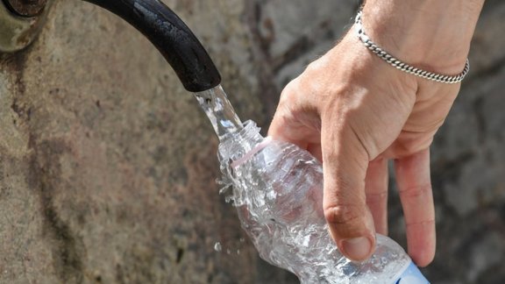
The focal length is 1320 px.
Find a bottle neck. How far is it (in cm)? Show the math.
Location: (239, 142)
Edges: (219, 158), (259, 128)
Size in pixels = sqrt((259 - 219)^2 + (158 - 128)^2) = 50 px
Real size ≈ 2.7 cm
Distance from the camera = focal length * real size / size in pixels = 1320 * 2.7 / 50 = 71.3 cm
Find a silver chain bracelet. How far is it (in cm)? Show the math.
Location: (403, 64)
Edges: (358, 37), (459, 81)
Size in pixels = sqrt((459 - 358)^2 + (81 - 37)^2) = 110 px
Real size ≈ 5.8 cm
Distance from the camera = focal length * real size / size in pixels = 1320 * 5.8 / 110 = 69.6 cm
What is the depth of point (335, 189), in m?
0.672
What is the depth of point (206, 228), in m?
0.910
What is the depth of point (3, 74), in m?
0.727
